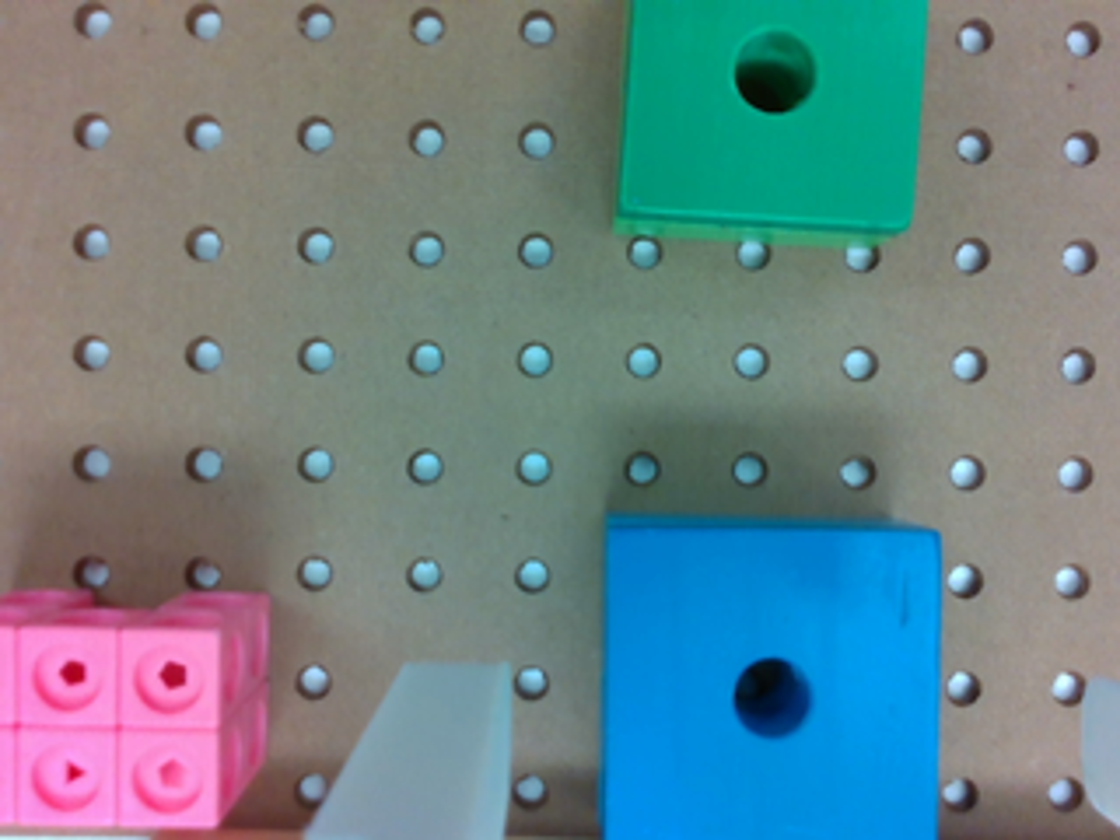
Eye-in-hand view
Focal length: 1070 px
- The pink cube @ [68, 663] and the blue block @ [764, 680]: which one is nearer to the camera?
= pink cube
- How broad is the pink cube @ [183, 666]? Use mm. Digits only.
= 23
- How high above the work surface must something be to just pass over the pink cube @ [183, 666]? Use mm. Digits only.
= 39
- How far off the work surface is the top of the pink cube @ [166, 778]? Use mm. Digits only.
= 39
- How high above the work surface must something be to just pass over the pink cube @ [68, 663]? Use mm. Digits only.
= 39
